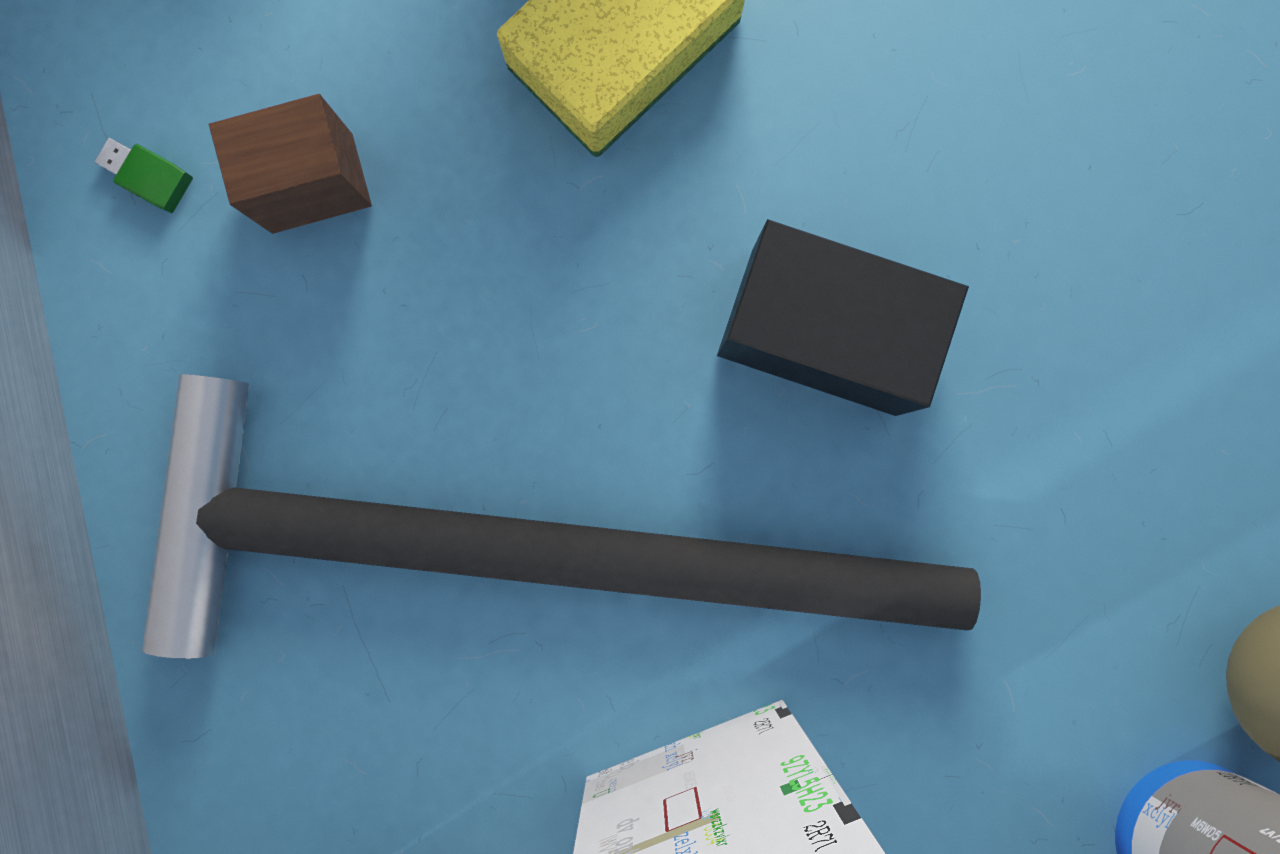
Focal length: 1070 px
Q: What distance separates the box @ 842,320 from the camera?
A: About 15.5 inches
Q: What distance separates the hammer @ 482,546 from the camera?
A: About 16.4 inches
Q: What distance separates the block @ 290,164 from the camera?
A: About 15.9 inches
Q: What distance separates the plug @ 145,174 from the camera?
A: About 17.4 inches
Q: What distance separates the point at 749,113 from the camera?
A: About 17.8 inches
Q: What distance separates the point at 1171,362 from the camera?
A: About 17.6 inches
